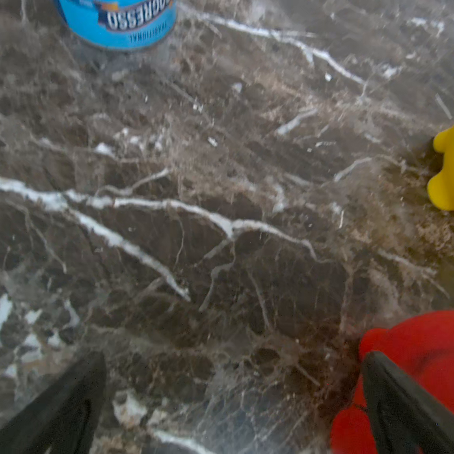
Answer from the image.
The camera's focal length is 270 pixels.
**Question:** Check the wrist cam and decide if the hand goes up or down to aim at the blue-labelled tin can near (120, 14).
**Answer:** up

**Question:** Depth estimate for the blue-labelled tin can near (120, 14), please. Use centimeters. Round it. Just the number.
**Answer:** 17

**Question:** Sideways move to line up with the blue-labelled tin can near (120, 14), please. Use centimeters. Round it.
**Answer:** 7 to the left

